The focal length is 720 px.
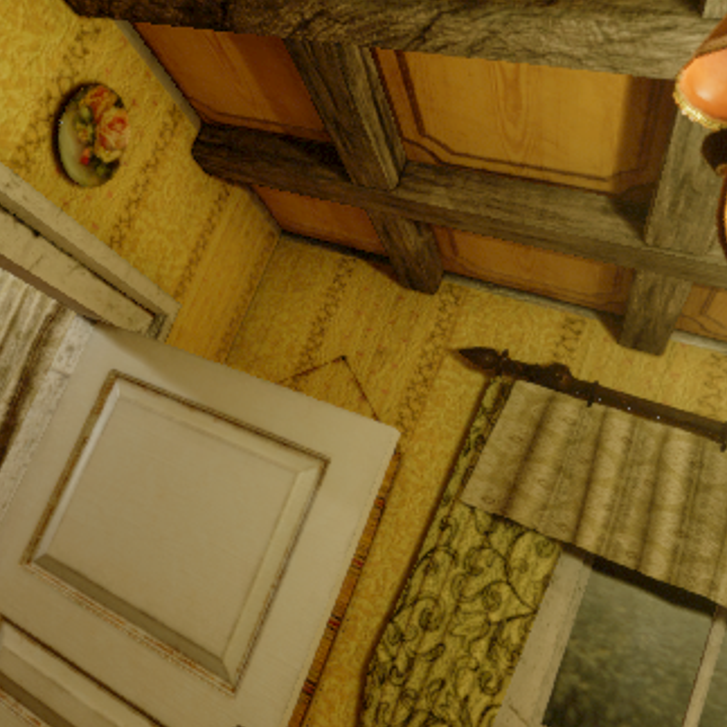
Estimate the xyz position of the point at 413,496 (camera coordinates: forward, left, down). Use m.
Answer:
(2.86, -0.17, 0.50)

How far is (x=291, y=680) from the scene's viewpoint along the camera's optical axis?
1.93 meters

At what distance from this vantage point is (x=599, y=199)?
2.10 meters

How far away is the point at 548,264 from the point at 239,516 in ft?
4.61

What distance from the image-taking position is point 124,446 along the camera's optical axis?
2.23 m

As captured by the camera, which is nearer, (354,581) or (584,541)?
(584,541)

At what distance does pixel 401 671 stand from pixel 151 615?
0.95m

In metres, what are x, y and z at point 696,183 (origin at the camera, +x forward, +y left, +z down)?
(1.70, -0.71, -0.40)

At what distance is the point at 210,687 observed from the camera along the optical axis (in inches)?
77.4

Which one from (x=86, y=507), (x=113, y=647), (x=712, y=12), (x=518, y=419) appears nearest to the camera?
(x=712, y=12)

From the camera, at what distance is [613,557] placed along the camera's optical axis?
8.21 ft

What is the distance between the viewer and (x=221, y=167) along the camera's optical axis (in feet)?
8.26

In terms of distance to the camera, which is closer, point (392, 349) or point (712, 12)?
point (712, 12)

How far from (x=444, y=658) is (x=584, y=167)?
65.3 inches

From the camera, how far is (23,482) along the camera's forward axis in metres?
2.28

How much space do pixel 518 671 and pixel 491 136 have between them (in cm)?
176

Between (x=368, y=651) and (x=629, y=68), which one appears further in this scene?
(x=368, y=651)

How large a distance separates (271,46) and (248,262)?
51.8 inches

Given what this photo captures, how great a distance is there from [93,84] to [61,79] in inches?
5.0

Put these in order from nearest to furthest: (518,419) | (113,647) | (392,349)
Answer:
(113,647) → (518,419) → (392,349)

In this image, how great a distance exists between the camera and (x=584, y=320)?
291cm

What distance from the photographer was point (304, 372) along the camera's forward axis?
3070 mm

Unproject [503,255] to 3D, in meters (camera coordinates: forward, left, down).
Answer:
(2.73, -0.49, -0.40)
